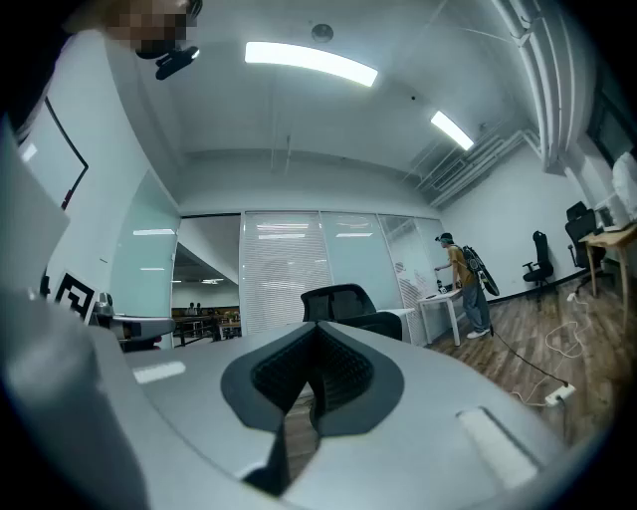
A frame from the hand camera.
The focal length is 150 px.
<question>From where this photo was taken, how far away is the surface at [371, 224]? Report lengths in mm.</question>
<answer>It's 2399 millimetres away.</answer>
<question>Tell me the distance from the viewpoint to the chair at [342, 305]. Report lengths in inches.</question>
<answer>Depth: 22.9 inches.</answer>
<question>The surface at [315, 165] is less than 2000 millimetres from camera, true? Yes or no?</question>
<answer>no</answer>
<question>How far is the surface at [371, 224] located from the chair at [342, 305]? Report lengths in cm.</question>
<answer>About 208.8 centimetres.</answer>
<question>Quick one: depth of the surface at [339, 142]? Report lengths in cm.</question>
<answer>About 211.0 centimetres from the camera.</answer>
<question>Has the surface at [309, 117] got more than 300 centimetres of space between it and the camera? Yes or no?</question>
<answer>no</answer>
